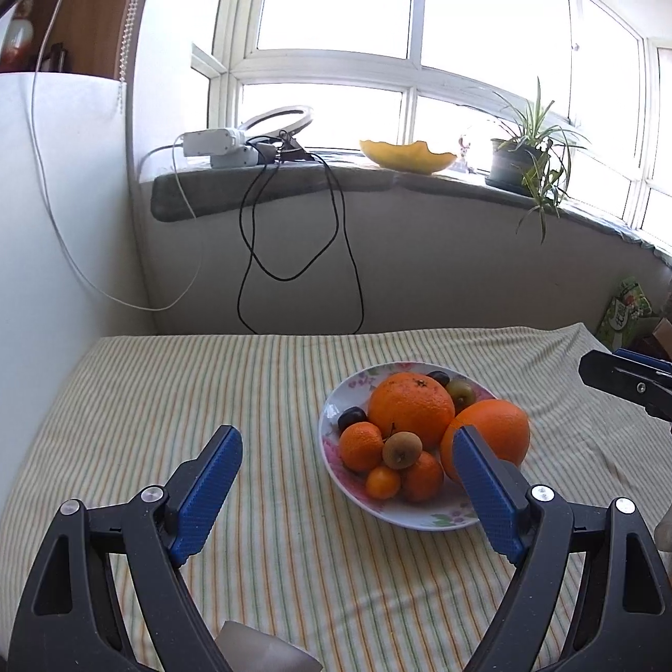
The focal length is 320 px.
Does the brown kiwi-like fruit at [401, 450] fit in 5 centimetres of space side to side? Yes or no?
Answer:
yes
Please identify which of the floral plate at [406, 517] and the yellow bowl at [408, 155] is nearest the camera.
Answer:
the floral plate
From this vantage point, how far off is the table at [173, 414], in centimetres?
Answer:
27.4 centimetres
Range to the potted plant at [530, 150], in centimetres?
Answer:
44.3 centimetres
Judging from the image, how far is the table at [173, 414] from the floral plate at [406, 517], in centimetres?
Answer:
23.4 centimetres
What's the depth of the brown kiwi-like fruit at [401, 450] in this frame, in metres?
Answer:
0.201 metres
